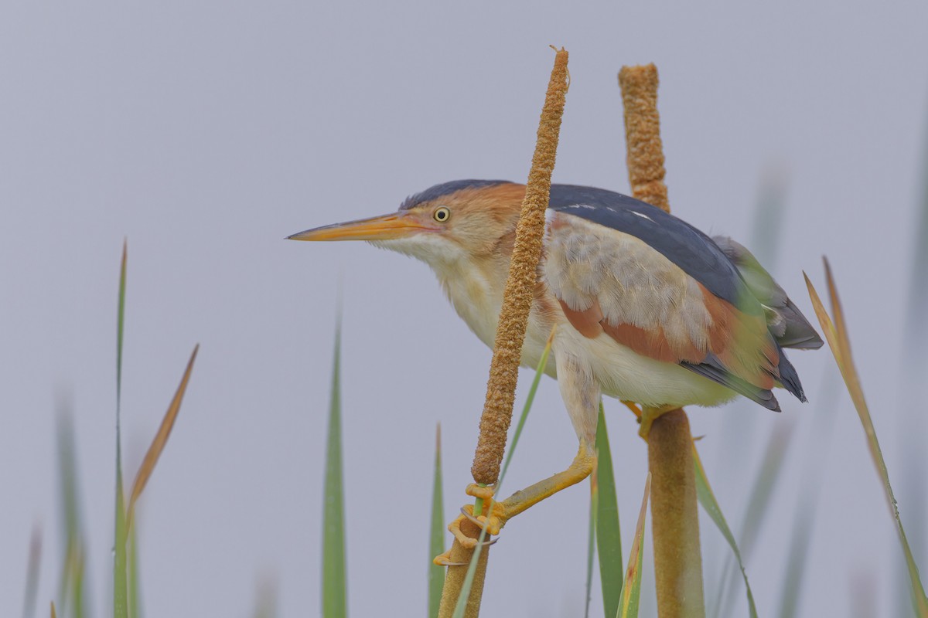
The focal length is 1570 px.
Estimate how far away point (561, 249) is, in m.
0.693
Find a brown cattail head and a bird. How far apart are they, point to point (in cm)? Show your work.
Brown cattail head: at (519, 286), depth ~ 49.6 cm
Bird: at (603, 302), depth ~ 68.7 cm
Difference across the image ~ 4.4 cm
Depth difference = 68.7 - 49.6 = 19.1 cm
Total distance = sqrt(difference across the image**2 + depth difference**2) = sqrt(4.4**2 + 19.1**2) = 19.6 cm
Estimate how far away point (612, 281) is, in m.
0.688
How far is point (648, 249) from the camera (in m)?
0.691
